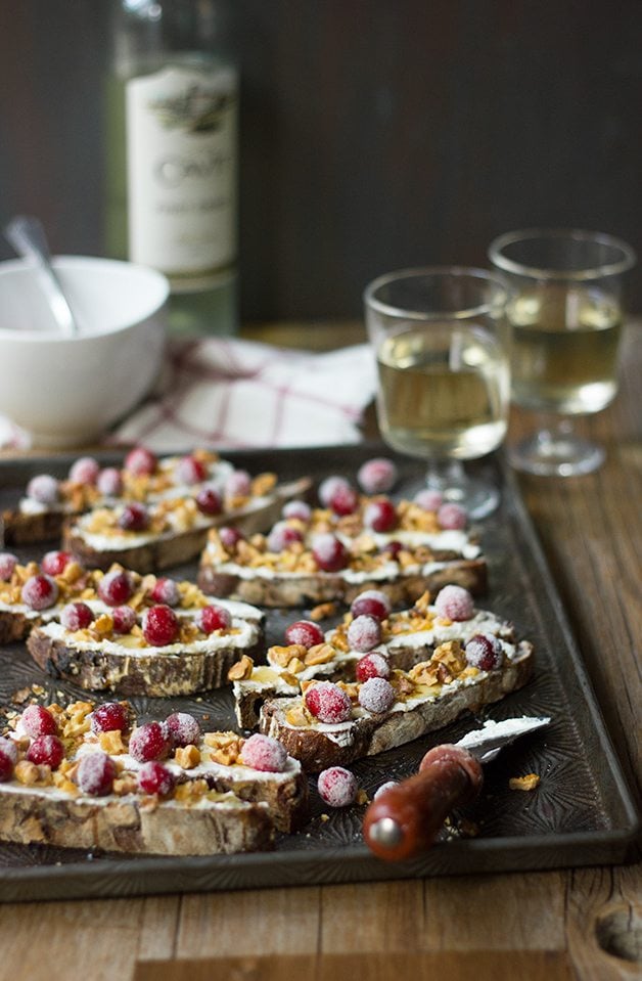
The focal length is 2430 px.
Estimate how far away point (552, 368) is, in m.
1.18
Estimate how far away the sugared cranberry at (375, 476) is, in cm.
115.9
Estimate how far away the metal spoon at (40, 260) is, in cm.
125.3
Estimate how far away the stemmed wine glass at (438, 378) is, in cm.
113.1
